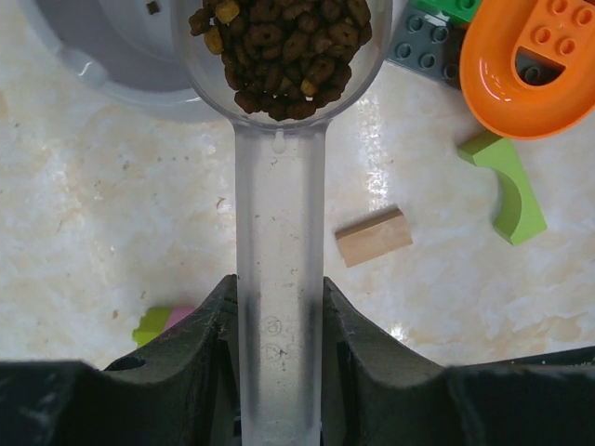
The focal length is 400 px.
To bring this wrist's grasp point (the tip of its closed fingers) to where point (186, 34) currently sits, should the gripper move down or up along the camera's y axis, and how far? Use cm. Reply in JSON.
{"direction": "up", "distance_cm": 6.9}

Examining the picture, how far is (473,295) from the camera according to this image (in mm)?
322

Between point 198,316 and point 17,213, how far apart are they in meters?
0.26

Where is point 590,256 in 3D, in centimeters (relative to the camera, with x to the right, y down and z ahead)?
(22.9, 2.6, 31.3)

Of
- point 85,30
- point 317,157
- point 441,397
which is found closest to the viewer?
point 441,397

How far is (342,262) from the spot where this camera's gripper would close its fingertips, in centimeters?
16.5

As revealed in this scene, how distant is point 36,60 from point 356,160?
0.708 feet

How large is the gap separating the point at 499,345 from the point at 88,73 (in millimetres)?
363

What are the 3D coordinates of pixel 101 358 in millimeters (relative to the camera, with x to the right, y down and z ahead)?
(-165, 114, 334)

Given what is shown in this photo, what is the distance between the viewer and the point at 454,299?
0.32 metres

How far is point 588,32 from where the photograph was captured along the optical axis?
0.23 m

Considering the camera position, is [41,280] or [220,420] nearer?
[220,420]

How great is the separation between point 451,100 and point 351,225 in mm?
107

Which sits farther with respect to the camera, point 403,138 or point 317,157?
point 403,138

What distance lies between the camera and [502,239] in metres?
0.30

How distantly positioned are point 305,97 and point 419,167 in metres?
0.20

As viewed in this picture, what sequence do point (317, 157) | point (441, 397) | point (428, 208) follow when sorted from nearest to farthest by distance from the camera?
1. point (441, 397)
2. point (317, 157)
3. point (428, 208)

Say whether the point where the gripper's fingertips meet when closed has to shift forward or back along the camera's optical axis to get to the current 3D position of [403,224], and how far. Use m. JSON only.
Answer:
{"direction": "forward", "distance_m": 0.136}

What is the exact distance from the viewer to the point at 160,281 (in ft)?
1.01

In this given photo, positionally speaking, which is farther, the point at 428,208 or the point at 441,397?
the point at 428,208

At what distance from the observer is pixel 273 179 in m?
0.11

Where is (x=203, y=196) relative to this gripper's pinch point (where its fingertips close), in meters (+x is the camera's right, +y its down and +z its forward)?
(-0.061, -0.040, 0.137)

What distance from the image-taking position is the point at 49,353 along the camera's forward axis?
0.33 m

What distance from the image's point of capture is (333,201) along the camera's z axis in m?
0.29

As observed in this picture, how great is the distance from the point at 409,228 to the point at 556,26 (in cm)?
14.9

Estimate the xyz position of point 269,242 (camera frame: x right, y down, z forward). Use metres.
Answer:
(-0.008, 0.005, 0.108)

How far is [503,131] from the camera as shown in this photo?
0.25m
